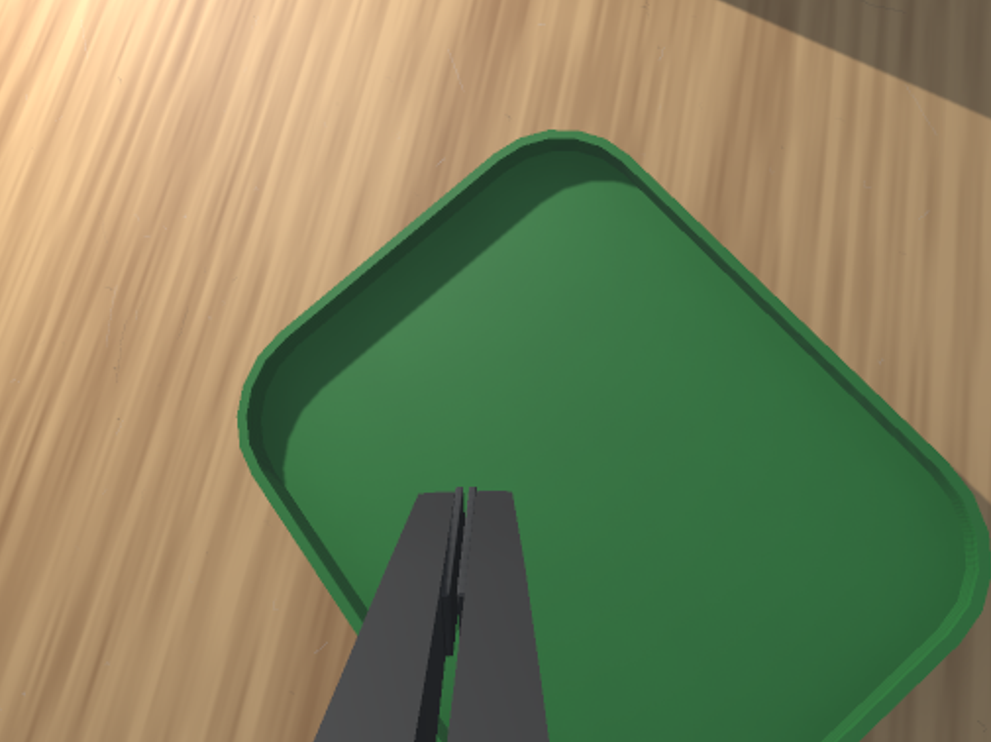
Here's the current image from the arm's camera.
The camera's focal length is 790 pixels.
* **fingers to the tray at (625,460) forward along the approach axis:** 116 mm.
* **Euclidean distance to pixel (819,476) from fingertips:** 156 mm.
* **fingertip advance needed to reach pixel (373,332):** 155 mm.
